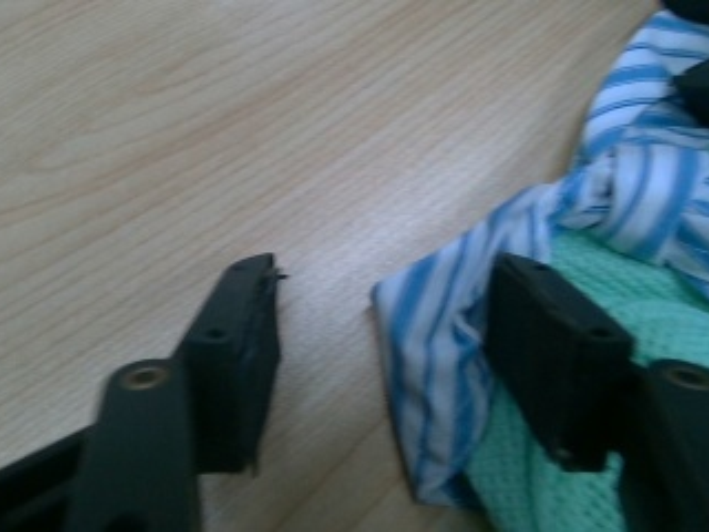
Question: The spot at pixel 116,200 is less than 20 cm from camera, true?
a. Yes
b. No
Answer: a.

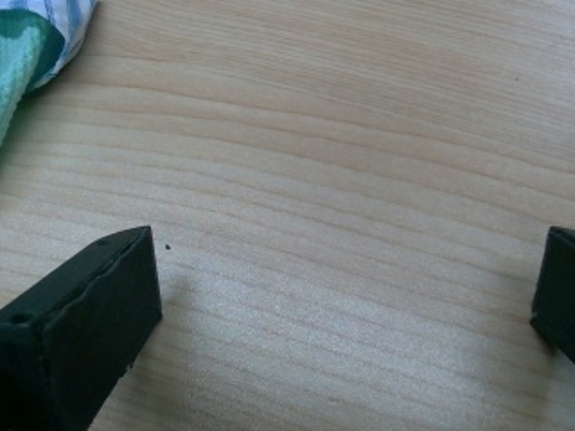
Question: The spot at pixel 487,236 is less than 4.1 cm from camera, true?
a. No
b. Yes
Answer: a.

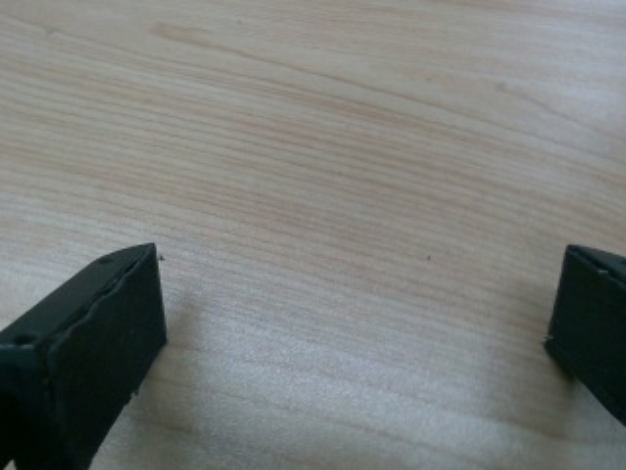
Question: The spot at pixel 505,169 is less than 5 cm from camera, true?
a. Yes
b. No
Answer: b.

